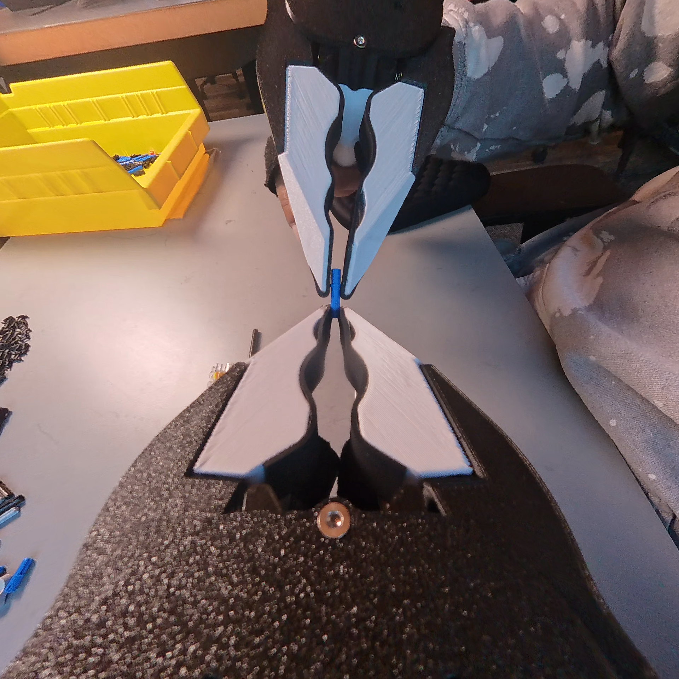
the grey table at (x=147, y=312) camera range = 11.0in.
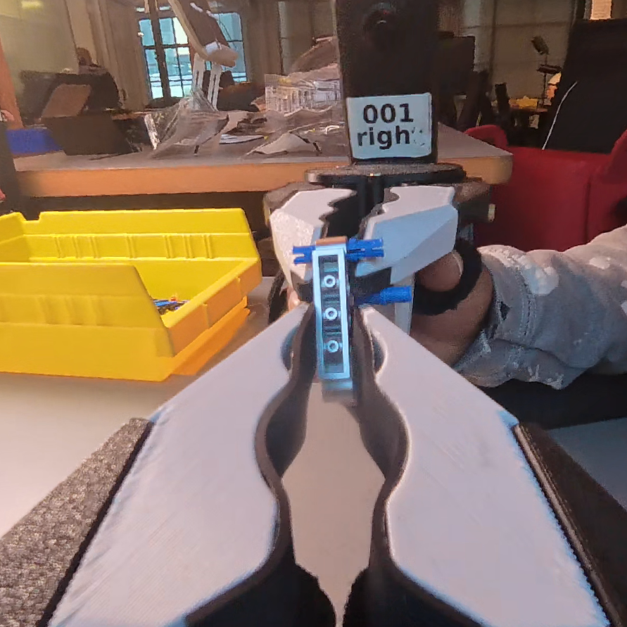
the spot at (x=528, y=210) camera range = 43.2in.
